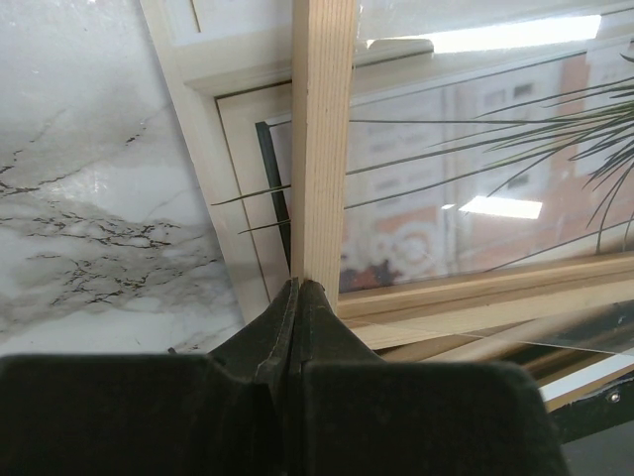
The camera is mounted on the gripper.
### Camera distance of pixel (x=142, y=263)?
I'd say 154 mm.

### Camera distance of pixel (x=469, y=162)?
I'd say 175 mm.

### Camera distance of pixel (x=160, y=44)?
I'd say 124 mm.

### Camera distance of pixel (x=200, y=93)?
I'd say 134 mm.

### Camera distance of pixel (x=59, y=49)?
I'd say 118 mm.

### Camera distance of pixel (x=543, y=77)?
I'd say 169 mm.

